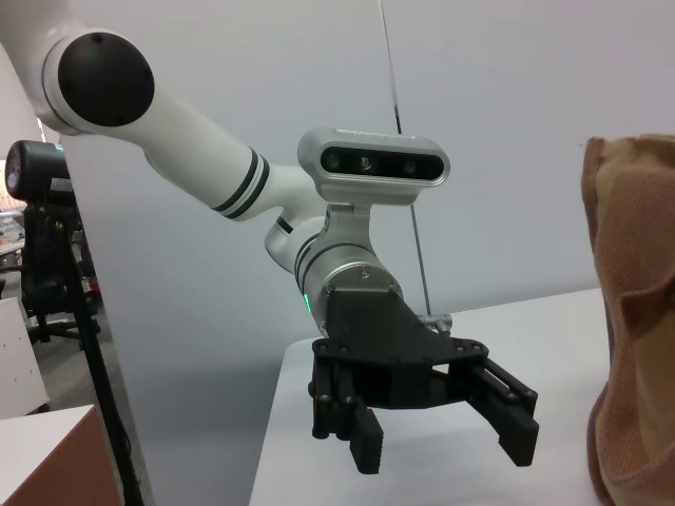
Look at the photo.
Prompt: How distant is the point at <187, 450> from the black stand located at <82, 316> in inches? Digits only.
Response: 39.9

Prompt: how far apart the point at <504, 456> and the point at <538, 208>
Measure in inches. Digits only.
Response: 16.6

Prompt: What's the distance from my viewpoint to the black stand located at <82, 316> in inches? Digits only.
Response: 69.3

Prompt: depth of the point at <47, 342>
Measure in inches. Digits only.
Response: 156.1

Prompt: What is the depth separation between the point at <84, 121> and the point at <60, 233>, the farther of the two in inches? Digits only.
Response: 45.5

